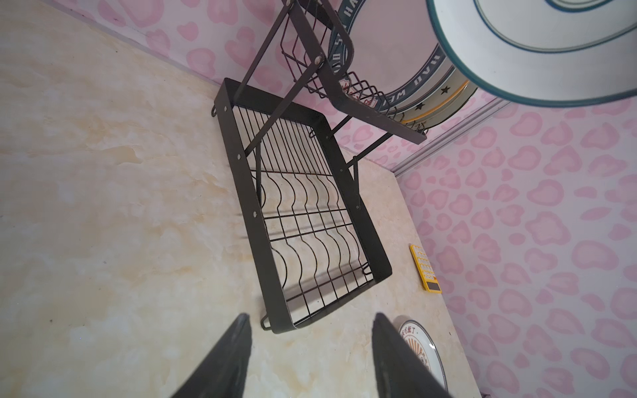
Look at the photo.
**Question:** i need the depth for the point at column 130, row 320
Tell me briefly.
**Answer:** 237 mm or so.

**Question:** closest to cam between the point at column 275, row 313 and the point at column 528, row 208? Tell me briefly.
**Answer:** The point at column 275, row 313.

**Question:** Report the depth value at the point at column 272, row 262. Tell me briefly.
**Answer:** Close to 296 mm.

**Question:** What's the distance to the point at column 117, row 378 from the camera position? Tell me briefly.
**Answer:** Roughly 214 mm from the viewpoint.

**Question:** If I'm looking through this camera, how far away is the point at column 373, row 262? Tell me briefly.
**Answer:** Depth: 497 mm.

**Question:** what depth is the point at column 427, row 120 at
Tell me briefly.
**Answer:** About 375 mm from the camera.

